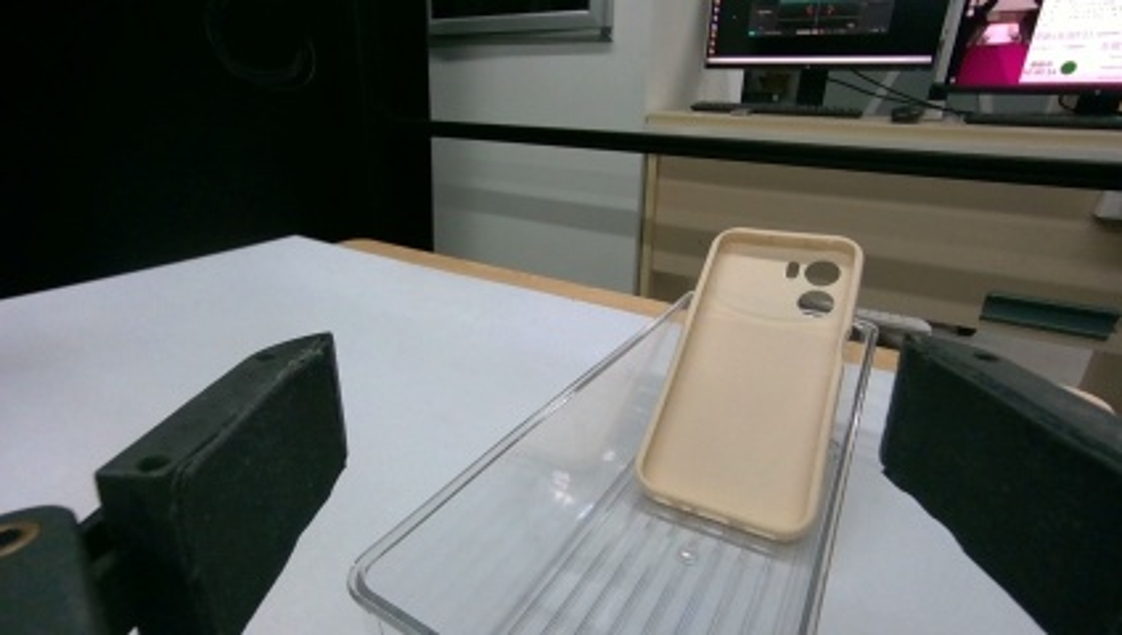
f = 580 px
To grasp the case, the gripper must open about 0.076 metres.
